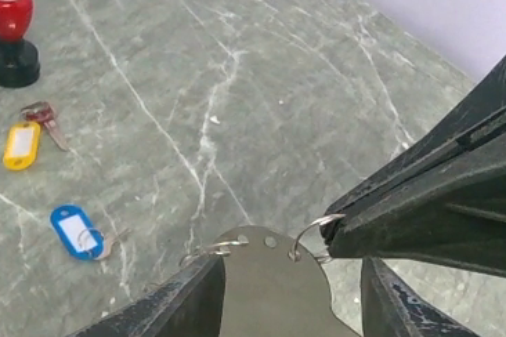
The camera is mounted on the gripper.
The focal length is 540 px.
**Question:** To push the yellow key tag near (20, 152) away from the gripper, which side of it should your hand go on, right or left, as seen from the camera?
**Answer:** right

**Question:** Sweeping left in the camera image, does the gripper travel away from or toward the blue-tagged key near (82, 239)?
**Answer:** toward

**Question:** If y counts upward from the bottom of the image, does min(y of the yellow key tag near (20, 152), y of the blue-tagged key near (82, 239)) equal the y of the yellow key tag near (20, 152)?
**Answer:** no

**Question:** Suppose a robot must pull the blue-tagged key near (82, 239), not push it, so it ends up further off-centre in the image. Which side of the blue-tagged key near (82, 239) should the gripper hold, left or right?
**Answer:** left

